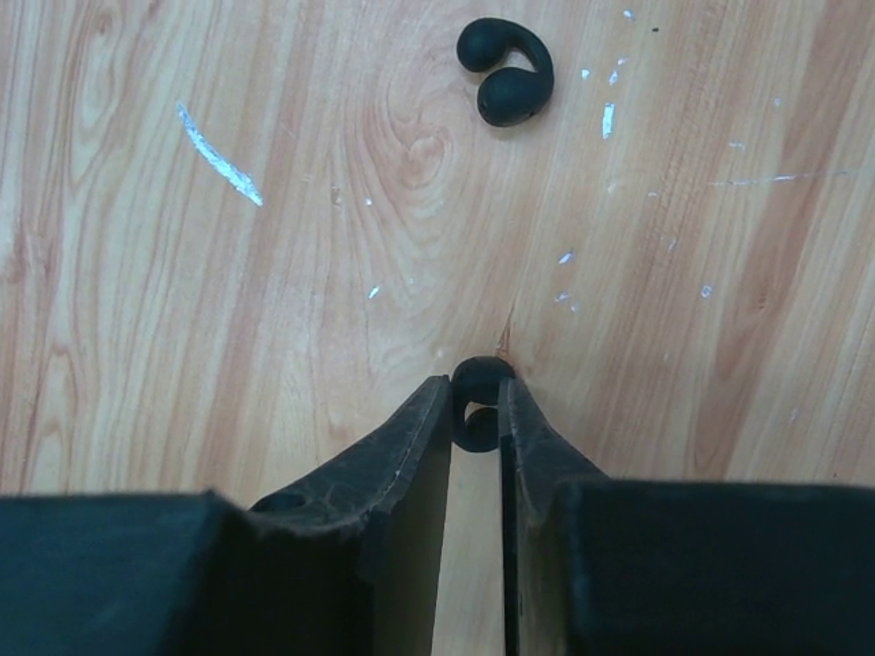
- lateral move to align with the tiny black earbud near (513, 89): 1.1 cm to the right
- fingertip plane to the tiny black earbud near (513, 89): 5.4 cm
